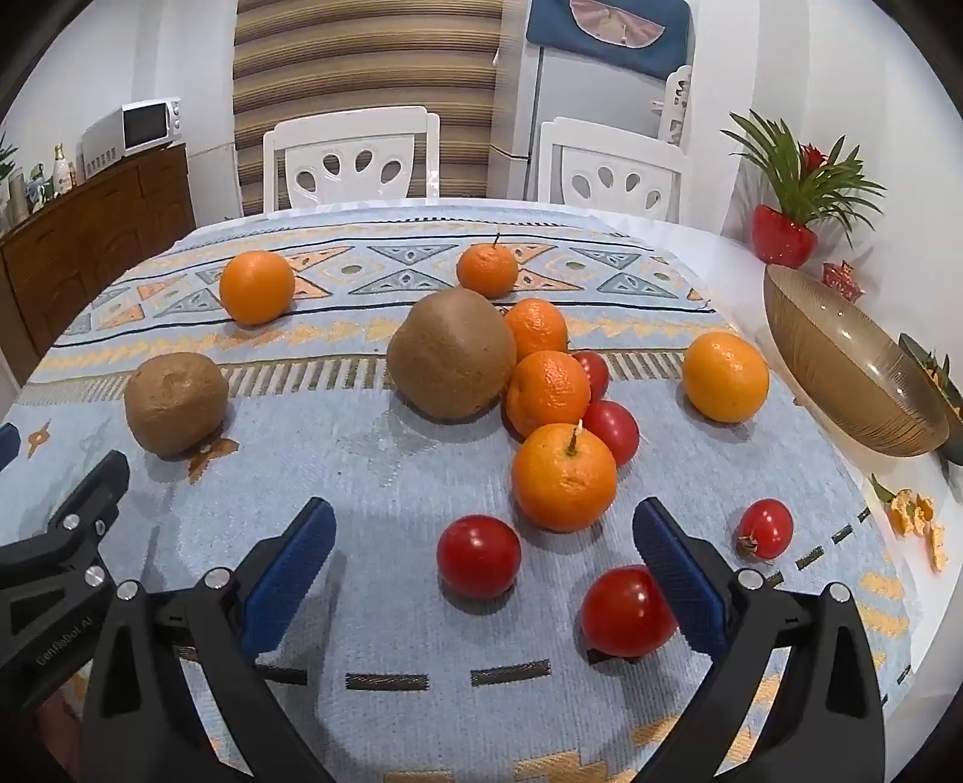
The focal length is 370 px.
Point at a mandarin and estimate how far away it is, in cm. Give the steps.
Location: (549, 389)
Edge pixels: (505, 400), (588, 379)
Size in pixels = √((588 - 505)² + (400 - 379)²) = 86 px
Actual size ≈ 3.8 cm
Depth = focal length × actual size / size in pixels = 370 × 3.8 / 86 = 16.3 cm
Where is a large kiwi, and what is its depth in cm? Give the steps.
Location: (452, 349)
Edge pixels: (407, 398), (496, 309)
Size in pixels = √((496 - 407)² + (398 - 309)²) = 126 px
Actual size ≈ 5.8 cm
Depth = focal length × actual size / size in pixels = 370 × 5.8 / 126 = 17.0 cm
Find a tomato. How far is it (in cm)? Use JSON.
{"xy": [626, 615], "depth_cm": 9.1}
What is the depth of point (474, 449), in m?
0.170
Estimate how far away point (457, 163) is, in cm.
154.2
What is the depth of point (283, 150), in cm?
56.6
